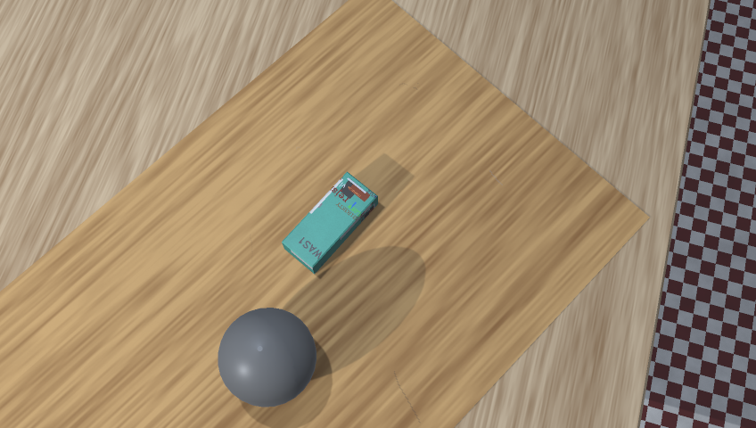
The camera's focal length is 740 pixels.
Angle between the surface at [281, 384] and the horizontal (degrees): 50 deg
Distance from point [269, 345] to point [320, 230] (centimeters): 9 centimeters
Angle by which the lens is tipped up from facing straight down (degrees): 19 deg
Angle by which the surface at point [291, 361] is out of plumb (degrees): 52 deg
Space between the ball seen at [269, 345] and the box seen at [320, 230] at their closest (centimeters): 3 centimeters
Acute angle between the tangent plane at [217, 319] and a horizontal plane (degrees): 0 deg
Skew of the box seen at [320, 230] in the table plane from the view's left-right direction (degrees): 50 deg
